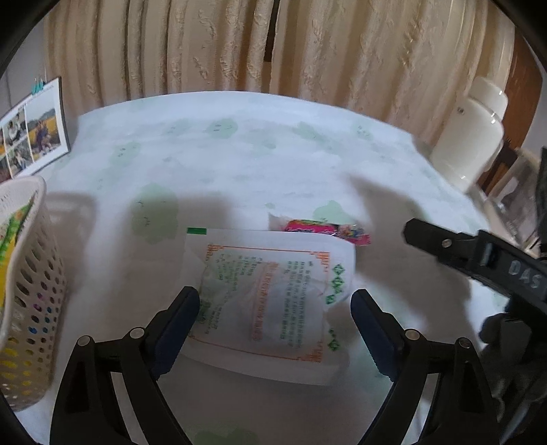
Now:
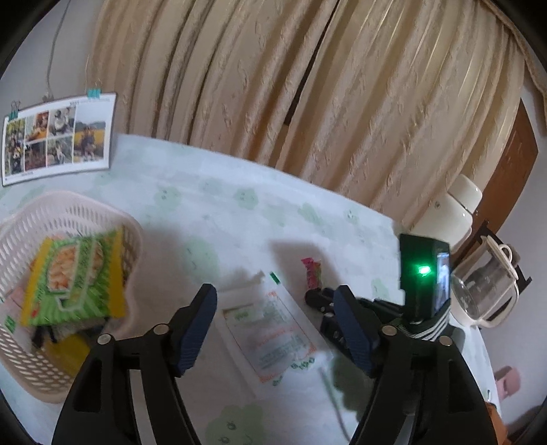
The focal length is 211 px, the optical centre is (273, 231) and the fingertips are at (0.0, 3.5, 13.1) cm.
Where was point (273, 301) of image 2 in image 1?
[261, 235]
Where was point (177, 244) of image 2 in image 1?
[128, 200]
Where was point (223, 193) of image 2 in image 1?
[192, 130]
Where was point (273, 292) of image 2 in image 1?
[260, 226]
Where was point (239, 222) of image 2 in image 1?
[211, 154]
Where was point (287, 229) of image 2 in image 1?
[279, 151]
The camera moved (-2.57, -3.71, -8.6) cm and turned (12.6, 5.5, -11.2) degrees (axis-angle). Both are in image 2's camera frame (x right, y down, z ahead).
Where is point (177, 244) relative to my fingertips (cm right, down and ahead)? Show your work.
Match in image 1: (128, 200)
Lens distortion: too large to triangulate
Depth ≈ 23.5 cm
Right of the camera ≈ -11.6 cm
Down from the camera ≈ 1.5 cm
Offset = (right, down, depth) - fingertips = (-11.6, 1.5, 23.5) - (0.0, 3.5, 13.1) = (-11.6, -2.0, 10.4) cm
If I closed now, would that point be between the fingertips? no
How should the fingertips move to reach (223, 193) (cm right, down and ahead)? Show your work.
Match in image 1: (192, 130)
Lens distortion: too large to triangulate
Depth ≈ 34.9 cm
Right of the camera ≈ -8.7 cm
Down from the camera ≈ -6.6 cm
Offset = (right, down, depth) - fingertips = (-8.7, -6.6, 34.9) - (0.0, 3.5, 13.1) = (-8.7, -10.1, 21.8) cm
If I closed now, would that point be between the fingertips? no
